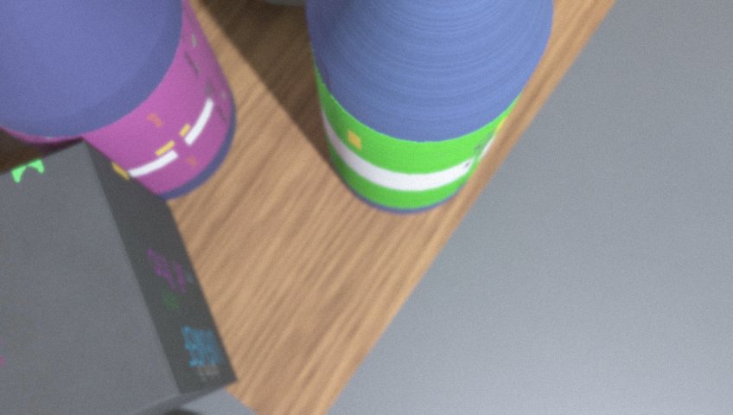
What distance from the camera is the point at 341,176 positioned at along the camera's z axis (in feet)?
0.976

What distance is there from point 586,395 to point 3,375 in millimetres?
192

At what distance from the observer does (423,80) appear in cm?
17.3

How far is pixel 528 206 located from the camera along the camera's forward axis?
30.8 cm

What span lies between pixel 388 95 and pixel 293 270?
0.444 ft

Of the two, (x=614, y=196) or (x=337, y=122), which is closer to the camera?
(x=337, y=122)

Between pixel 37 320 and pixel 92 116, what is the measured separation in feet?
0.167

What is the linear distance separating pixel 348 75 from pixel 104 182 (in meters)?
0.074

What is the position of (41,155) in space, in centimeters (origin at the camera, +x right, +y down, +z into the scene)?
(-12.0, -1.9, 30.9)

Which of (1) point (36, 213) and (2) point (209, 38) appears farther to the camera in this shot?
(2) point (209, 38)

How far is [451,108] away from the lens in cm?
18.1

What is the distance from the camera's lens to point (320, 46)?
0.606 feet

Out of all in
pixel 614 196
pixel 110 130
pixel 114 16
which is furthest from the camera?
pixel 614 196

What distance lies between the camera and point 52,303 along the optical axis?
20.3 centimetres

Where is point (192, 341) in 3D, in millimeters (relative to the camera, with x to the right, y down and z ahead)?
(-50, 38, 242)

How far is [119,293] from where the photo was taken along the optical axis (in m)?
0.204

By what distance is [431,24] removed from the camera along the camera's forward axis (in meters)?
0.159

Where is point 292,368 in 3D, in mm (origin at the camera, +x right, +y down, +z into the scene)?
(-26, 57, 296)

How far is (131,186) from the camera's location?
0.248m

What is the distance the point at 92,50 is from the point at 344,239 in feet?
0.443

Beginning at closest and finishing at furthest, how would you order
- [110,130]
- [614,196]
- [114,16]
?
1. [114,16]
2. [110,130]
3. [614,196]

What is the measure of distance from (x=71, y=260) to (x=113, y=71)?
4.8 centimetres
